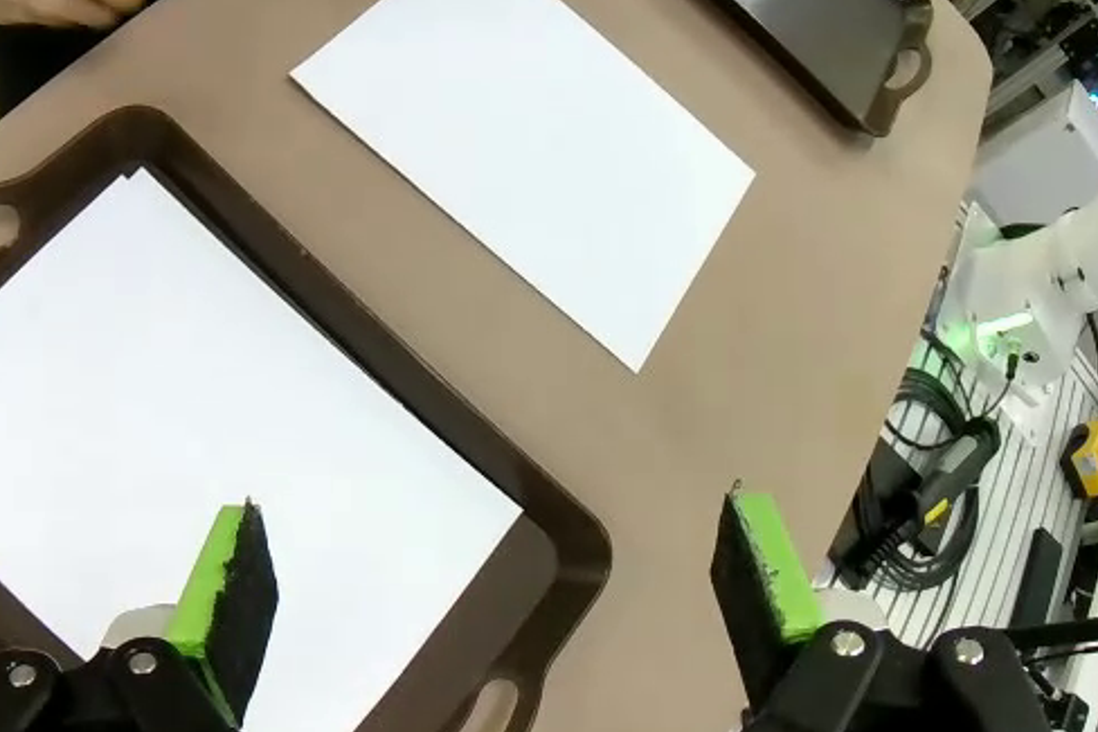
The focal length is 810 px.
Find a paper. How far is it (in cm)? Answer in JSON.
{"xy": [471, 79], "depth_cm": 55.1}
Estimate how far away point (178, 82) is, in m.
0.476
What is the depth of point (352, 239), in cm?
48.0
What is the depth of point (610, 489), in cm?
48.1
